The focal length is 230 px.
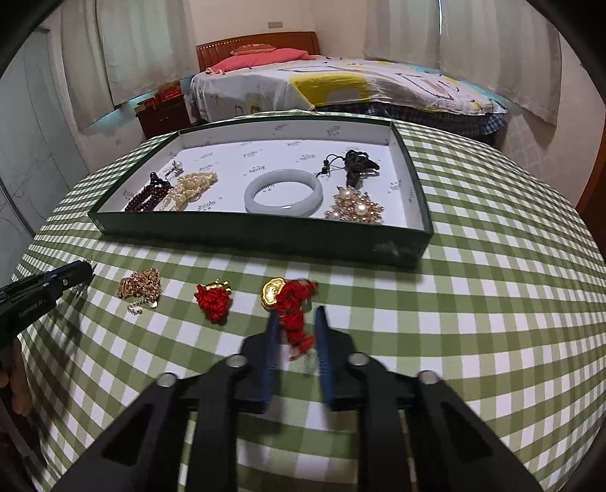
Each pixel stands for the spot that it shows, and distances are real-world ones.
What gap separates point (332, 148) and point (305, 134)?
1.95 inches

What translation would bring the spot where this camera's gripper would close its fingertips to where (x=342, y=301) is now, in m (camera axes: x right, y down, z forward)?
(0.027, -0.011, 0.006)

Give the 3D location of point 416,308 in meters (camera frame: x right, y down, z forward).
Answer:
(0.074, 0.030, 0.126)

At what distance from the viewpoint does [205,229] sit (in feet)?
0.52

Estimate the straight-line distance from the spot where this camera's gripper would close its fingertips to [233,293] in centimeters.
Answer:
4.7

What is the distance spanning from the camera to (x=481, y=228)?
0.537 feet

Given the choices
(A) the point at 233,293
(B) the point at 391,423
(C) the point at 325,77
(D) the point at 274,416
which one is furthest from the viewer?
(C) the point at 325,77

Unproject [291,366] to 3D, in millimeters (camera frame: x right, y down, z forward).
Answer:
(-2, 56, 114)

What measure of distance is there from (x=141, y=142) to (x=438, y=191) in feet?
8.75

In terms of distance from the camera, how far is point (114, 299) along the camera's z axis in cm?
14.9

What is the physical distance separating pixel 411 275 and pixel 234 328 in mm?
118

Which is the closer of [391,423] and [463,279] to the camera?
[391,423]

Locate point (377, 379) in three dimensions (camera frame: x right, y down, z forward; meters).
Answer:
(0.027, 0.039, 0.065)

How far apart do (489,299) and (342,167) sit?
0.19 meters

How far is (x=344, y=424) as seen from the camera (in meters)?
0.09

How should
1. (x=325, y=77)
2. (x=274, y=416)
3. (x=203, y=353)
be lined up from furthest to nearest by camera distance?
1. (x=325, y=77)
2. (x=203, y=353)
3. (x=274, y=416)

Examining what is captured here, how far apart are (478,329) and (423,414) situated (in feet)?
0.32

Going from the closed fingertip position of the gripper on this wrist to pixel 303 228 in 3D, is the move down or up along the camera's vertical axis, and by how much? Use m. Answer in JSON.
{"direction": "up", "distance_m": 0.055}

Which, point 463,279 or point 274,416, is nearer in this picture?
point 274,416

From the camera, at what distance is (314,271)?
0.15m

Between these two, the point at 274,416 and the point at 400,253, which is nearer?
the point at 274,416

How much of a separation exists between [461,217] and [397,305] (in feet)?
0.41

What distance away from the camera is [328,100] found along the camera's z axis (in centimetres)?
46.0

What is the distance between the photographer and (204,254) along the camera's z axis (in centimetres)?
16.9

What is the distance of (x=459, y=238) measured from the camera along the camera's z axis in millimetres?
158

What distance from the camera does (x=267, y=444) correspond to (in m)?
0.09

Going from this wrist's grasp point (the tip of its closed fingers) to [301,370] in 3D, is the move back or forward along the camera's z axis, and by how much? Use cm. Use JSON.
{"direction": "back", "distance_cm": 1.8}
